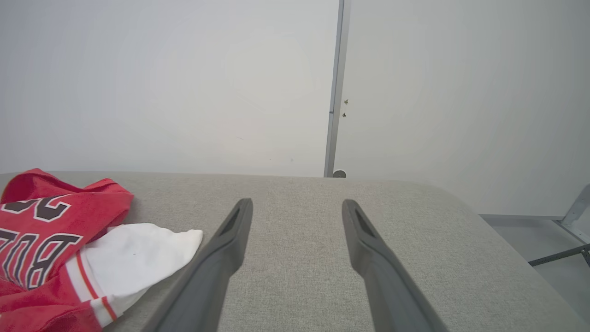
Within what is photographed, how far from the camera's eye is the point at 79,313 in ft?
0.54

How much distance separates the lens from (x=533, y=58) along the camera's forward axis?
61.7 centimetres

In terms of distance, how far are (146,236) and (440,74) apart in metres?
0.77

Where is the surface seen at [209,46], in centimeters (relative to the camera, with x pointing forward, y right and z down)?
(56.0, -20.8, -29.4)

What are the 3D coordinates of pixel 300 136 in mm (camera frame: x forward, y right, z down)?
(667, 19, -82)

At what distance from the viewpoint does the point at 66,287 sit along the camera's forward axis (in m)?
0.20

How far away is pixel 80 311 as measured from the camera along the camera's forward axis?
0.17 metres

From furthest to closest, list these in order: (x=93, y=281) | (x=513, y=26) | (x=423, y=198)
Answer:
(x=513, y=26) → (x=423, y=198) → (x=93, y=281)

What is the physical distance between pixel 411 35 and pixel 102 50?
0.80m

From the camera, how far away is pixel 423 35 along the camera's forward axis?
59.0 centimetres

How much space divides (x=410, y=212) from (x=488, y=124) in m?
0.58

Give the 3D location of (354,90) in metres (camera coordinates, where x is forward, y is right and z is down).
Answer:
(0.646, 0.173, -0.213)

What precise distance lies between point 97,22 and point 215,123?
0.36 m

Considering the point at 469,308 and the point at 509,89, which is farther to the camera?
the point at 509,89

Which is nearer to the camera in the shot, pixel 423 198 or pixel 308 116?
pixel 423 198

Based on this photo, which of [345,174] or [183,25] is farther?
[345,174]

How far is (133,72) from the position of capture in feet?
1.90

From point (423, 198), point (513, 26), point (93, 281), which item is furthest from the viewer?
point (513, 26)

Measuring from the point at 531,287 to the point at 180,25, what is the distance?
2.559 ft

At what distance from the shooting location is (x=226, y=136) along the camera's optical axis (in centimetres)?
66.1

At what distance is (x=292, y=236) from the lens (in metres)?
0.30

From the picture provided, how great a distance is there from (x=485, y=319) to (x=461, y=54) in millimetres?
665

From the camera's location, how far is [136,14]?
1.722 feet
